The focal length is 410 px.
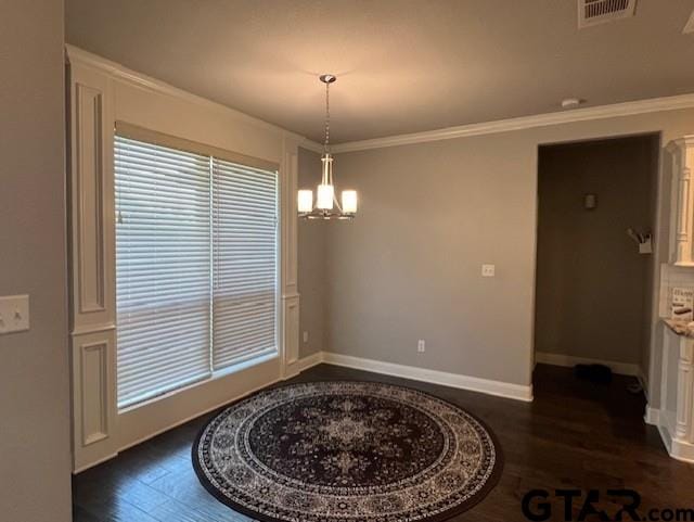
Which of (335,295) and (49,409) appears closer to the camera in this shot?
(49,409)

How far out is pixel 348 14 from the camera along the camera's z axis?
207cm

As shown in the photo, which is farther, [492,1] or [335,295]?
[335,295]

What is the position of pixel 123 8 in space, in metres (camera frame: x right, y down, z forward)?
(-1.12, -1.26, 2.04)

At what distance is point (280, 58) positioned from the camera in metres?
2.58

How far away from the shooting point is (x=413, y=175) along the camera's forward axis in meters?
4.48

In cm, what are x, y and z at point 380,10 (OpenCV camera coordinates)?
(16, -124, 203)

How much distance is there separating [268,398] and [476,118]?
3257mm

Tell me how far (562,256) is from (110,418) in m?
4.99

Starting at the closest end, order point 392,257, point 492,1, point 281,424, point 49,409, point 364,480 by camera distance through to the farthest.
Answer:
point 49,409
point 492,1
point 364,480
point 281,424
point 392,257

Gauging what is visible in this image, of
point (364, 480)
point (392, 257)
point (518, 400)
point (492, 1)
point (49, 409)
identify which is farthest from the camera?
point (392, 257)

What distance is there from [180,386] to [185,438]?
442 mm

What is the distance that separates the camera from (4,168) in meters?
1.40

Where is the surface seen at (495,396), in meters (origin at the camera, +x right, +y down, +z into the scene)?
(1.45, 1.33, 4.01)

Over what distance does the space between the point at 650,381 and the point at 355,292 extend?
116 inches

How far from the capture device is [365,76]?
2854mm

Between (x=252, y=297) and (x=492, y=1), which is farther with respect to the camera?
(x=252, y=297)

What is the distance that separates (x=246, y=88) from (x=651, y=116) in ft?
10.7

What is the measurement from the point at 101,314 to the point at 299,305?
2.27m

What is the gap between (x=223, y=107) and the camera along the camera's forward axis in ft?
11.6

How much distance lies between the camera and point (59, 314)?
1531 mm

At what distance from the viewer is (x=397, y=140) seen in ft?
14.8

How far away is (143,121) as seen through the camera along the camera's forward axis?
2971mm
